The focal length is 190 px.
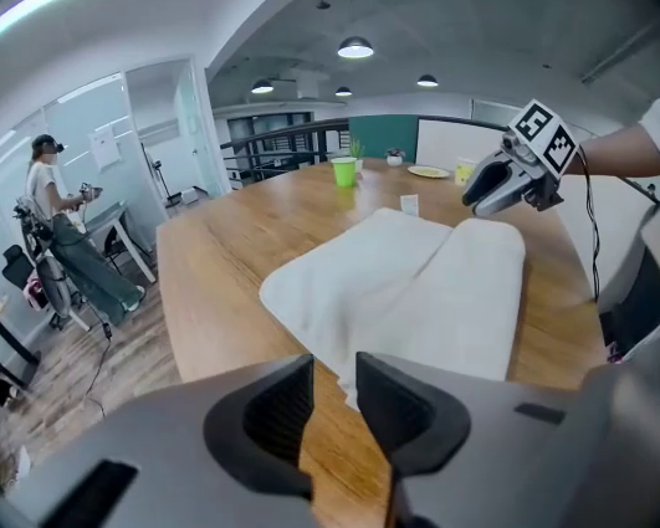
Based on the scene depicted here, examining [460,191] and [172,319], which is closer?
[172,319]

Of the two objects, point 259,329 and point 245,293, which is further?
point 245,293

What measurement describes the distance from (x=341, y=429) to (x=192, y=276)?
310mm

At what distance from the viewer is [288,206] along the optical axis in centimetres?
45.4

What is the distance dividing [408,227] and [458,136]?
25.70 inches

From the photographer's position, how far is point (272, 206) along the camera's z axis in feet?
1.535

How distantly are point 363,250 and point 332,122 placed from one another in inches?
48.00

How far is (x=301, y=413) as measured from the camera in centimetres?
9.1

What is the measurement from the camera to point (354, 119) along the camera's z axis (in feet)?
2.970

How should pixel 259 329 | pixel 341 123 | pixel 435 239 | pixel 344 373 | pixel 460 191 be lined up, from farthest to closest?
pixel 341 123 → pixel 460 191 → pixel 435 239 → pixel 259 329 → pixel 344 373

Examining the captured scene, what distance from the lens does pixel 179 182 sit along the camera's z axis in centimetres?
366.3

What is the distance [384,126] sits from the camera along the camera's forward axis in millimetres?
793

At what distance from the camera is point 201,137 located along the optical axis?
2263mm

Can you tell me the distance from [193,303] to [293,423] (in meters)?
0.229

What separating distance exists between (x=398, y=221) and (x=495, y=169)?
0.196 meters

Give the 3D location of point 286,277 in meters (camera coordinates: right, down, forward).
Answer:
(-0.060, 0.019, 0.252)

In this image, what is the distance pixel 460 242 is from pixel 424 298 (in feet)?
0.495

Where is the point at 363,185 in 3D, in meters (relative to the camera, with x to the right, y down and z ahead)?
(0.101, -0.238, 0.535)

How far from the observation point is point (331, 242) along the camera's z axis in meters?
0.308

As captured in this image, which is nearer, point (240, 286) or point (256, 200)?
point (240, 286)

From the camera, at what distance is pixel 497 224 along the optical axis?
31.5 cm

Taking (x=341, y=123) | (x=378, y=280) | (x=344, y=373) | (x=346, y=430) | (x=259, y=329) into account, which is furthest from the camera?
(x=341, y=123)

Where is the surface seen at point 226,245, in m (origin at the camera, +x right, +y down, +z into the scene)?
(-0.203, -0.036, 0.340)
